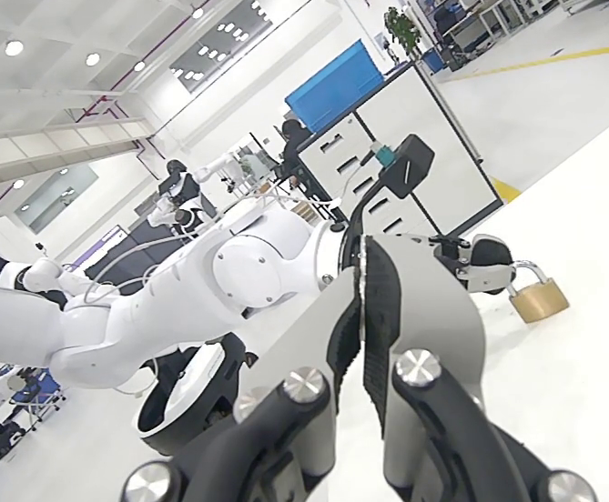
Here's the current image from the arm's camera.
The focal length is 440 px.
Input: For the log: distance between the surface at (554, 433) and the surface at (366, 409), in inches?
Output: 8.8 in
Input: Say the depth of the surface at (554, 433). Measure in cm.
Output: 29.1 cm
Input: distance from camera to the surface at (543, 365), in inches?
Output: 13.7 in
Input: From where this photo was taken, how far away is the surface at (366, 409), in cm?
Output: 48.2 cm
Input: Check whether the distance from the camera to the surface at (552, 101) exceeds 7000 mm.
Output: nope
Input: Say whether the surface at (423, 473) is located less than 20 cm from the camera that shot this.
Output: yep
